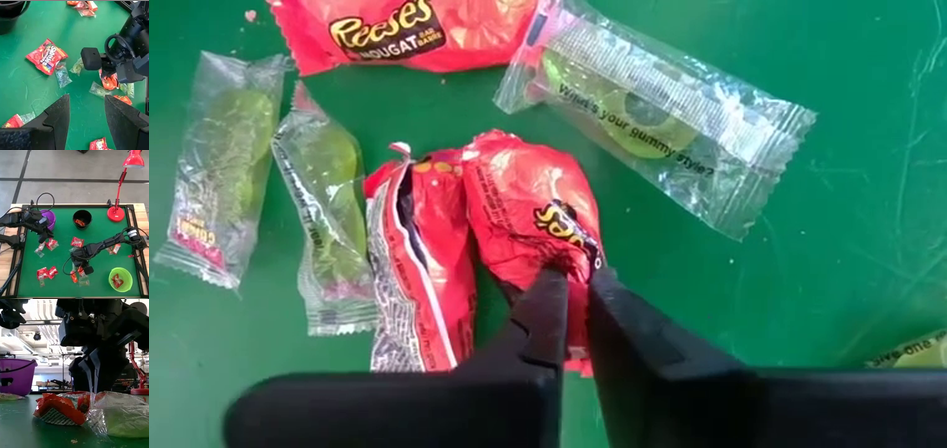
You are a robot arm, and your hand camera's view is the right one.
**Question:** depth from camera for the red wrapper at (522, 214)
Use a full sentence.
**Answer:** The red wrapper at (522, 214) appears at a camera distance of 10.2 cm.

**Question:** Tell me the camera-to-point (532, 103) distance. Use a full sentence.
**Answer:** In camera coordinates, point (532, 103) has a depth of 11.3 cm.

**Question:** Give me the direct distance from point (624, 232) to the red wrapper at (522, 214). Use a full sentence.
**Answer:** The real-world distance between point (624, 232) and the red wrapper at (522, 214) is approximately 3.1 cm.

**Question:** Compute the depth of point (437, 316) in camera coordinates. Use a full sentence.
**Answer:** The distance from the camera to point (437, 316) is 10.8 cm.

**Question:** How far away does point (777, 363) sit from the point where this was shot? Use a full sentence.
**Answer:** Point (777, 363) has a depth from the camera of 10.8 cm.

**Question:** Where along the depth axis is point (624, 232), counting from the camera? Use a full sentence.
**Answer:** From where the picture was taken, point (624, 232) is about 11.4 cm away.

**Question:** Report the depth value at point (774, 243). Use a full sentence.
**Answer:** In camera coordinates, point (774, 243) has a depth of 10.8 cm.

